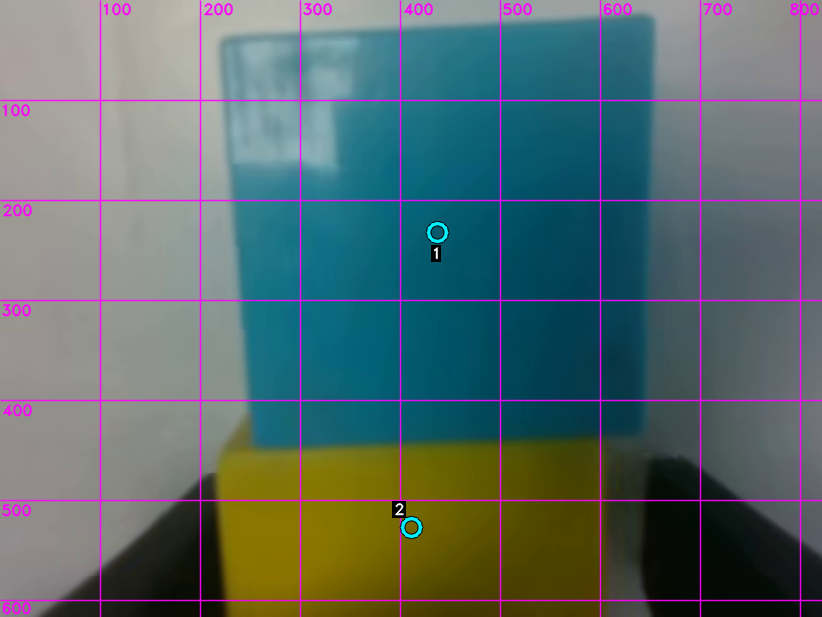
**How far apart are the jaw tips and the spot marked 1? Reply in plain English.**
The straight-line distance between the gripper tips and the spot marked 1 is 6.2 cm.

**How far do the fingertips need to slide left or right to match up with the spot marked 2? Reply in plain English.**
The lateral shift required before the jaws line up with the spot marked 2 is 0.5 cm to the left.

